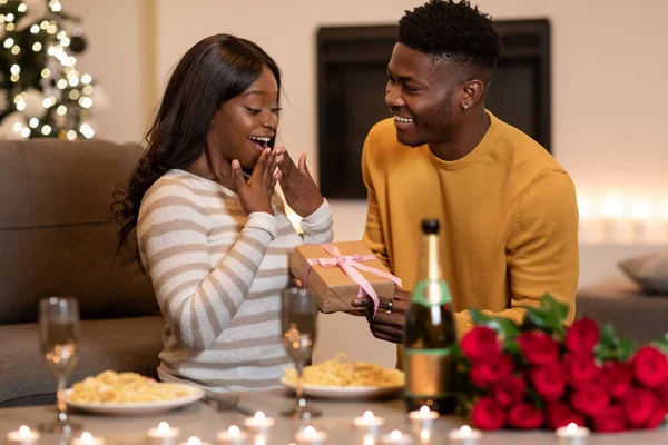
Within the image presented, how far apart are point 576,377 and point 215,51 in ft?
3.91

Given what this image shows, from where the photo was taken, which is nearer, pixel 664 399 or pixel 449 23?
pixel 664 399

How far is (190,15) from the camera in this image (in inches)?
240

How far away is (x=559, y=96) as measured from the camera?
18.7 feet

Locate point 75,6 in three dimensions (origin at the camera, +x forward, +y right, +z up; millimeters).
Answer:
(6613, -1714, 1434)

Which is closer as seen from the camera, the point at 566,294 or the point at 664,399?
the point at 664,399

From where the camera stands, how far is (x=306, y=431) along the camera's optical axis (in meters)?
1.42

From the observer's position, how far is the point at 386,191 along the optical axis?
2535 millimetres

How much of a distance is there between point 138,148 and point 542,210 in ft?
5.45

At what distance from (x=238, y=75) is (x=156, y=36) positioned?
4.16 m

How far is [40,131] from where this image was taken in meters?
5.56

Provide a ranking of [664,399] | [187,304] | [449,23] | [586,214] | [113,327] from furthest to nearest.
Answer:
1. [586,214]
2. [113,327]
3. [449,23]
4. [187,304]
5. [664,399]

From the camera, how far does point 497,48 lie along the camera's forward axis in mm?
2408

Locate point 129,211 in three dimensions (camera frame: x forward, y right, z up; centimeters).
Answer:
(230, -47, 2)

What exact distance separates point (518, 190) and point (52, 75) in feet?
13.3

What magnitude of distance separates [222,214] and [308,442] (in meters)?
0.86

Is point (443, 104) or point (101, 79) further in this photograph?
point (101, 79)

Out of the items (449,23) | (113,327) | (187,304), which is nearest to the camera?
(187,304)

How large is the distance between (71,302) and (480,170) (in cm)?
122

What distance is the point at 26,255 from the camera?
3.16 metres

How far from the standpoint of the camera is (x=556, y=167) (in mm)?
2369

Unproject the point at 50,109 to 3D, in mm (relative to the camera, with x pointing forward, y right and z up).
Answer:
(5621, -1594, 636)

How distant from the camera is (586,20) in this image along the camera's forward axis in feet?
18.5
